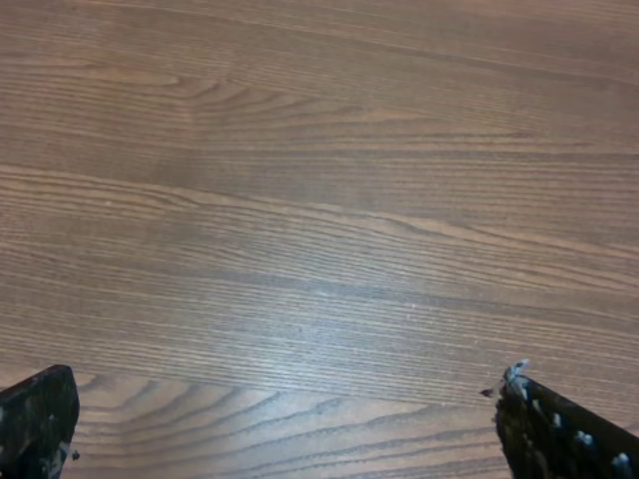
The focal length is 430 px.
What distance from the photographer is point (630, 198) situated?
0.465 m

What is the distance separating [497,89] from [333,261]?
0.936 feet

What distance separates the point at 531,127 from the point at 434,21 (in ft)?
0.546

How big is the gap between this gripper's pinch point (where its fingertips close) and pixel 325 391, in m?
0.250

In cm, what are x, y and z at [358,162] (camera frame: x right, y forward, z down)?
(3.7, 41.6, -7.3)

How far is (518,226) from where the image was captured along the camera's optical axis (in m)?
0.424

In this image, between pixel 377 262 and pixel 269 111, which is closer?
pixel 377 262

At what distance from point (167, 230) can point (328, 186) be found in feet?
0.485

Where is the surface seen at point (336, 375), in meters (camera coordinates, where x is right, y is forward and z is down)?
(0.012, 0.337, 0.106)

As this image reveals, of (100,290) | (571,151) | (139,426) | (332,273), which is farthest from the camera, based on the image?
(571,151)

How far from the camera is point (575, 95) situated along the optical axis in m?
0.509

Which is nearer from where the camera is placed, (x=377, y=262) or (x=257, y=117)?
(x=377, y=262)

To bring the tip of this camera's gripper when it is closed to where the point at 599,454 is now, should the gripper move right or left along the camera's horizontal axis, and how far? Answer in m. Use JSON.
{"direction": "right", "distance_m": 0.049}

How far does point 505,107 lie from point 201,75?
32.4cm

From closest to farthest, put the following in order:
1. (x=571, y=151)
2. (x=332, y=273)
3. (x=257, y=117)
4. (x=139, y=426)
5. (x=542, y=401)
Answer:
(x=542, y=401)
(x=139, y=426)
(x=332, y=273)
(x=257, y=117)
(x=571, y=151)

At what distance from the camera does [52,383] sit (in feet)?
0.272

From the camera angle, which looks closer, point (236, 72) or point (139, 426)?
point (139, 426)

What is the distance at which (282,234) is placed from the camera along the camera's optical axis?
1.222ft

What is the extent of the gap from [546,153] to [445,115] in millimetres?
114

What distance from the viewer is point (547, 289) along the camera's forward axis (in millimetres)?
404

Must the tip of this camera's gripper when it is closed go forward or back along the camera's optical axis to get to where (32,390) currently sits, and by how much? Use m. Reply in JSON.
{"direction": "back", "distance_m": 0.018}

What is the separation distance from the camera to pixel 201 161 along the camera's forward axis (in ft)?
1.260

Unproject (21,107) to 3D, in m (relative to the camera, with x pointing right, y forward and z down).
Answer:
(-0.267, 0.370, -0.119)

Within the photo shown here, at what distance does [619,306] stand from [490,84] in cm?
26.1

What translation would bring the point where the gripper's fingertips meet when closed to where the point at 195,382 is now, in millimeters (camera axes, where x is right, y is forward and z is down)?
(-86, 219, 72)

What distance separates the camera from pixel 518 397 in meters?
0.091

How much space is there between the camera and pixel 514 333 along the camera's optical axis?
38.0cm
